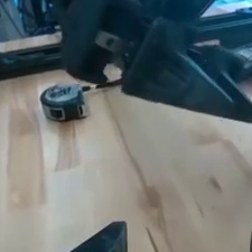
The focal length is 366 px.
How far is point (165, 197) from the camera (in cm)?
37.5
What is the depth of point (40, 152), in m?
0.446
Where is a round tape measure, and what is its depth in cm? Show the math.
Pixel: (63, 101)
Opposite edges: (42, 107), (83, 98)
Size in pixels = sqrt((83 - 42)^2 + (107 - 98)^2) = 42 px
True size: about 5.5 cm
Distance from the camera = focal length * true size / size in pixels = 366 * 5.5 / 42 = 47.9 cm
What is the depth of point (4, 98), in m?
0.557
